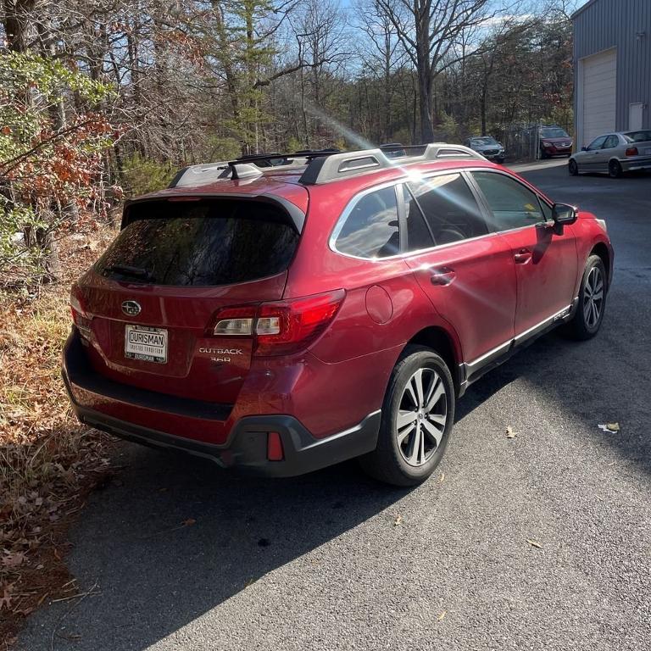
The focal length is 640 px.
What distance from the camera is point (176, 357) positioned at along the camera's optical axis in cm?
301

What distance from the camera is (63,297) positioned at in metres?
7.30

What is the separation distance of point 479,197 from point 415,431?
1.72m

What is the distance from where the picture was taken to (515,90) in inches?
1823

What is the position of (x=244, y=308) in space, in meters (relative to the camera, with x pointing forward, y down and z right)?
(2.81, -0.08, -0.36)

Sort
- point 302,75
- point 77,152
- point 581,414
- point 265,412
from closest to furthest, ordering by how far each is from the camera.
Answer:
point 265,412 < point 581,414 < point 77,152 < point 302,75

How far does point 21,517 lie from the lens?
3.47 meters

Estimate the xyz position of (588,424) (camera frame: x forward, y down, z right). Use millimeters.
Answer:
(4094, 635, 1691)

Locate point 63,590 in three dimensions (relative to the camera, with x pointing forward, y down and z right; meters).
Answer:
(2.91, 1.21, -1.20)

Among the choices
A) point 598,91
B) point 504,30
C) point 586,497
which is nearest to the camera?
point 586,497

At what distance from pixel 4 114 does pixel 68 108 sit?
150 inches

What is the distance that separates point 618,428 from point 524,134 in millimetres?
38809

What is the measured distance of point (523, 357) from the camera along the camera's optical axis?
544 centimetres

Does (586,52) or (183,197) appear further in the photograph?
(586,52)

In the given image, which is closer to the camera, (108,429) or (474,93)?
(108,429)

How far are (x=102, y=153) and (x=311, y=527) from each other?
620 centimetres

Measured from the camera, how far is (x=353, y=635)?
2.52 metres

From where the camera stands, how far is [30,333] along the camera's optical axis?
6.08 m

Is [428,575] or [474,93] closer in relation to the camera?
[428,575]

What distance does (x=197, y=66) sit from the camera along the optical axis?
1227 cm

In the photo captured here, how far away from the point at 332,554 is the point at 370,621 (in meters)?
0.49

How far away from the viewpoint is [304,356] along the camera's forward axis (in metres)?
2.82

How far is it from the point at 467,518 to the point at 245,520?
3.80 feet
